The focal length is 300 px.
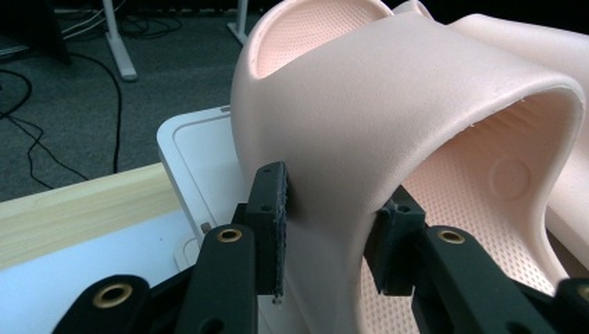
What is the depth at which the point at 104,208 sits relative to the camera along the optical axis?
35.1 centimetres

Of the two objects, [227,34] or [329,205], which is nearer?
[329,205]

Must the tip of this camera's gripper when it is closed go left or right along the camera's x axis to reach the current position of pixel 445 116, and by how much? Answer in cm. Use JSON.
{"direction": "right", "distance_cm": 2.6}

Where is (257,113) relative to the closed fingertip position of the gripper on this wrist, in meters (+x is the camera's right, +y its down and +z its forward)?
(-0.027, -0.030, 0.022)

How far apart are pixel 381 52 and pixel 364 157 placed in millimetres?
40

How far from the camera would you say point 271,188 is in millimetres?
86

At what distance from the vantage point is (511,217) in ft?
0.47

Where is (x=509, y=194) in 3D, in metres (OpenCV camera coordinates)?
(0.100, 0.013, 0.139)

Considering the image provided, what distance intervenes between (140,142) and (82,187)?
97.1cm

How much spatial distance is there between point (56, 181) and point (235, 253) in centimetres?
128.8

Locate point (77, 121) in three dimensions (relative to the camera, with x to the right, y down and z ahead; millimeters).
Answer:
(-900, -186, 1244)

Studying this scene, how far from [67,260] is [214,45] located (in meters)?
1.82

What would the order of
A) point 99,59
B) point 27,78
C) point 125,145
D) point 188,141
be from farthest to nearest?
point 99,59 → point 27,78 → point 125,145 → point 188,141

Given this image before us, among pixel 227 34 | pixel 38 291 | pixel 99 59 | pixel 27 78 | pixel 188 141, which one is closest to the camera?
pixel 188 141

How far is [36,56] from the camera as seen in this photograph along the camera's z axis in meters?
1.44

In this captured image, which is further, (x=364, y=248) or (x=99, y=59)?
(x=99, y=59)

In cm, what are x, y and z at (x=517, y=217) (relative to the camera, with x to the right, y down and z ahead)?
(10.5, 2.4, 13.9)

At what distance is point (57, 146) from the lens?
114.5 cm

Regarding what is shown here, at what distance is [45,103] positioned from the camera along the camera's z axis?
1.27 metres

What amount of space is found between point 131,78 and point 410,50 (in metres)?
1.65

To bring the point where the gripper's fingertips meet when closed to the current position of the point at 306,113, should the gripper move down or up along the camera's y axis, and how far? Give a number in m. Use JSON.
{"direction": "up", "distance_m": 0.024}

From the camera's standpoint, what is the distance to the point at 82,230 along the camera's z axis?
328mm

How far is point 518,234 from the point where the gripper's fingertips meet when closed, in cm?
10.3

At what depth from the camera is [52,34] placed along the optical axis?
1177mm

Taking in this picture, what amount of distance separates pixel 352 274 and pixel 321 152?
0.04m

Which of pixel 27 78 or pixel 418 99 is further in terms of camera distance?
pixel 27 78

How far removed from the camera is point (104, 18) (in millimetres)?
1674
